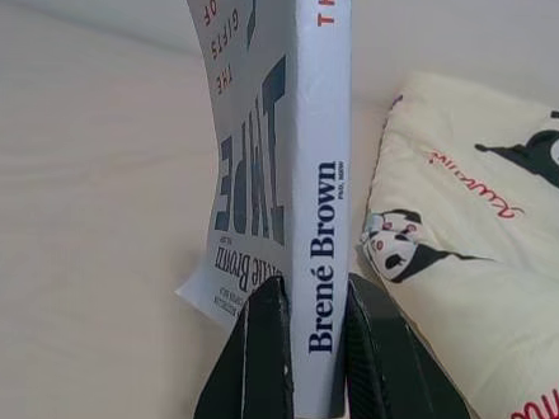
Find out if pixel (24, 415) is farther than 70cm from the camera
Return a boolean.
false
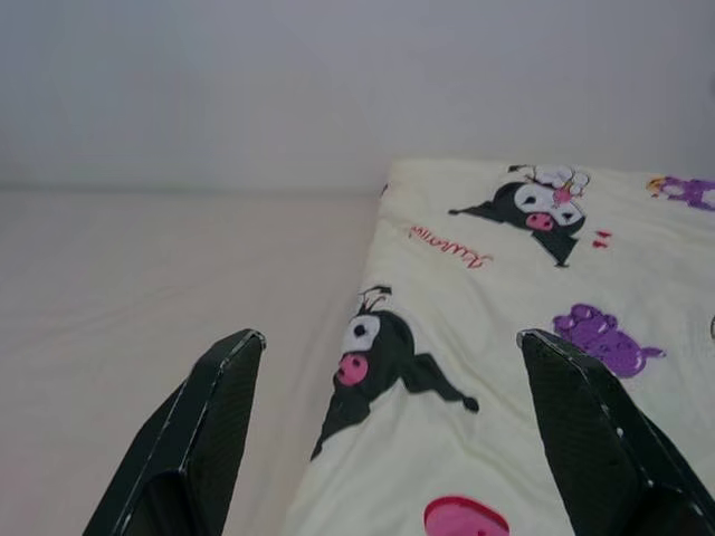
Find out if pixel (248, 391) is farther than 19cm from the camera
Return a boolean.
false
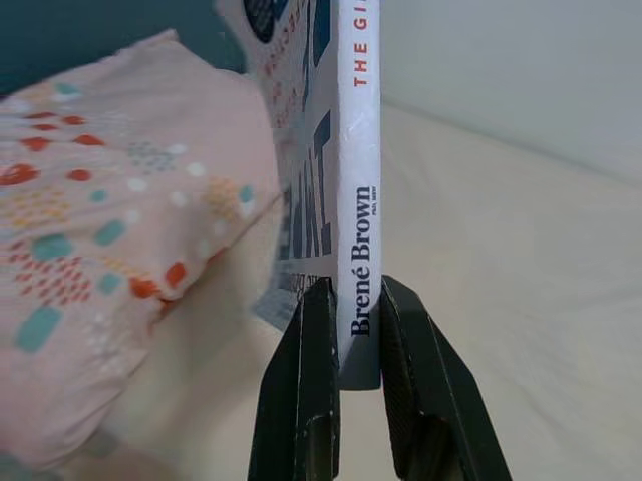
Find out if pixel (502, 310) is farther than 36cm from the camera
Return a boolean.
true
